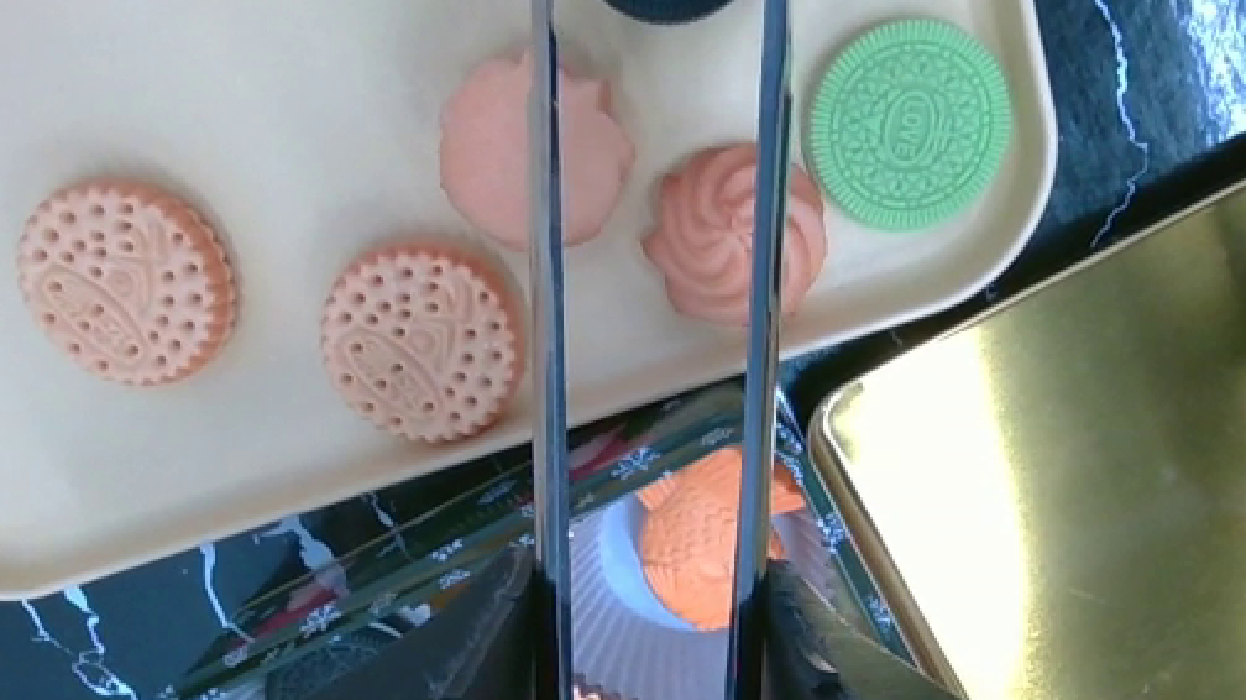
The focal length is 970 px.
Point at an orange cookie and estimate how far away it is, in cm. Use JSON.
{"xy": [423, 357], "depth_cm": 22.8}
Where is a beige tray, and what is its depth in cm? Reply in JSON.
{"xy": [248, 30], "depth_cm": 21.3}
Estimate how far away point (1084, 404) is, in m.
0.243
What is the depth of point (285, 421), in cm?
24.5
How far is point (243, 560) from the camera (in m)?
0.264
